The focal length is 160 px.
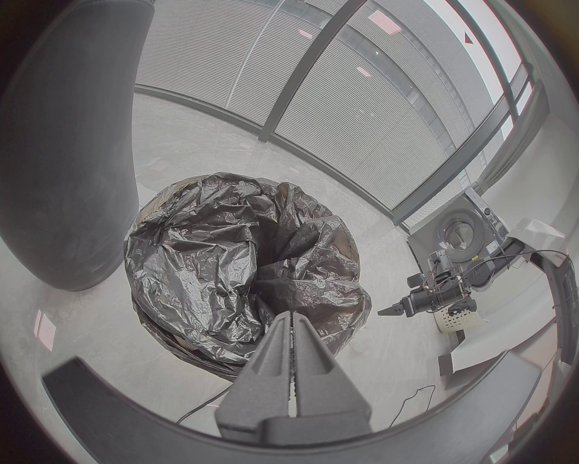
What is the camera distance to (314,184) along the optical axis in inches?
37.31

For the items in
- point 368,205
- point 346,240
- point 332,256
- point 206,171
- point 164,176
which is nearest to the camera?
point 332,256

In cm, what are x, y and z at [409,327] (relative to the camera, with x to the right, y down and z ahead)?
(62.7, 49.1, 60.8)

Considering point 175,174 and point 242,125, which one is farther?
point 242,125

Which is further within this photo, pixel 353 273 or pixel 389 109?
pixel 389 109

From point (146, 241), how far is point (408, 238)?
6.021 feet

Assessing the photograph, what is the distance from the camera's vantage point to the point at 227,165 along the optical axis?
628 millimetres

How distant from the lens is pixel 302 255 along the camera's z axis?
0.17 metres

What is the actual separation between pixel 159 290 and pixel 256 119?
1256 millimetres

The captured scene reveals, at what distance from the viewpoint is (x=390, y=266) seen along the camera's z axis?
2.753 feet

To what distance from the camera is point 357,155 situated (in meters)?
1.12

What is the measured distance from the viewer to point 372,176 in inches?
48.93

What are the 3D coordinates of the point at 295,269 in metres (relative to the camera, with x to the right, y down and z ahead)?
(0.006, 0.037, 0.152)

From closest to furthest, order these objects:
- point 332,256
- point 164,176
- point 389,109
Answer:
point 332,256
point 164,176
point 389,109

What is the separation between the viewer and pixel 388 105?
0.79m

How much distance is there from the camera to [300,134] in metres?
1.05

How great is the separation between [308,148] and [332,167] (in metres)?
0.26

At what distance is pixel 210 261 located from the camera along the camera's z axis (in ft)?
0.40

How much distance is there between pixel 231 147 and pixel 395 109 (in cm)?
116.0

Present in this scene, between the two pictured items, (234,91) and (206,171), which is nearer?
(206,171)

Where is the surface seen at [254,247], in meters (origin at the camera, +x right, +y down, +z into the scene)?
(-0.036, 0.016, 0.161)

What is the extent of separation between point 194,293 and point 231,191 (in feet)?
0.34

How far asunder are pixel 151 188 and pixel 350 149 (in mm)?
1269
